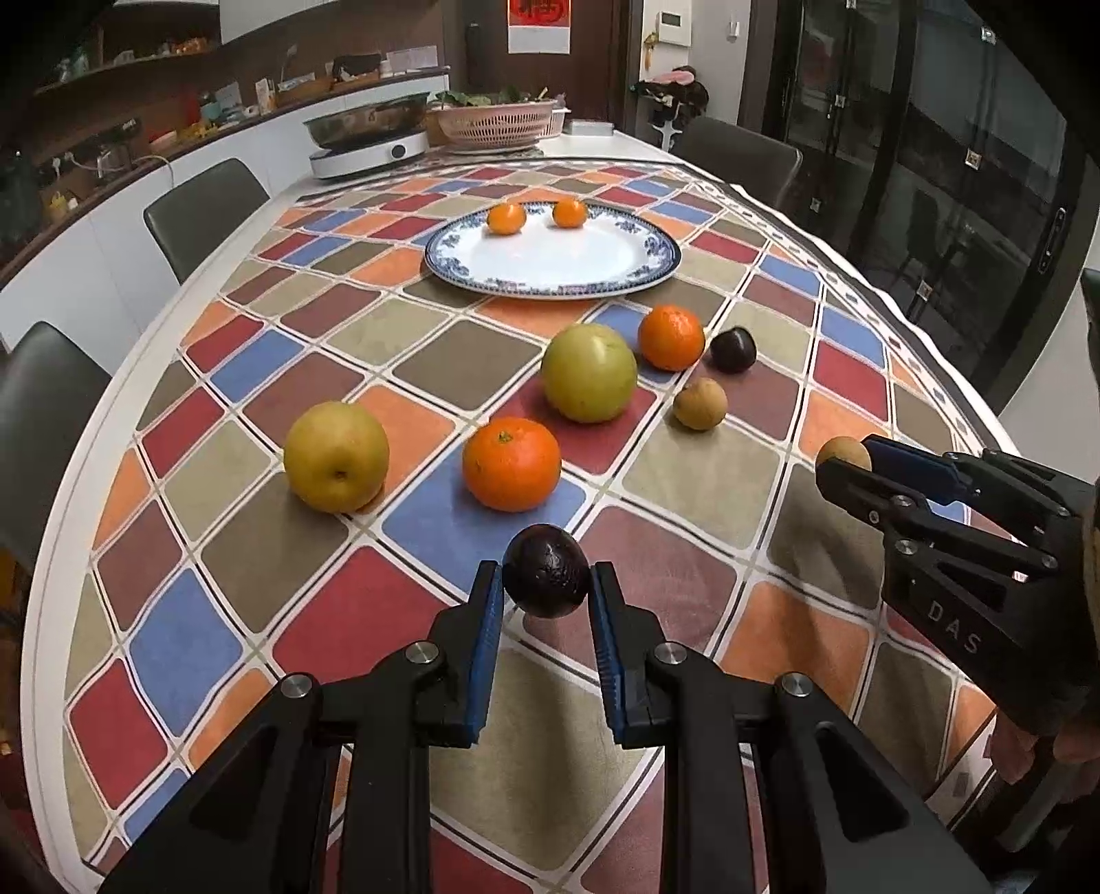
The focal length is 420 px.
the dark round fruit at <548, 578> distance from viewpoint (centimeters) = 11.1
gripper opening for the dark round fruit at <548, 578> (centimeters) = 2.7
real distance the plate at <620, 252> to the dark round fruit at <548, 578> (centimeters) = 31.6
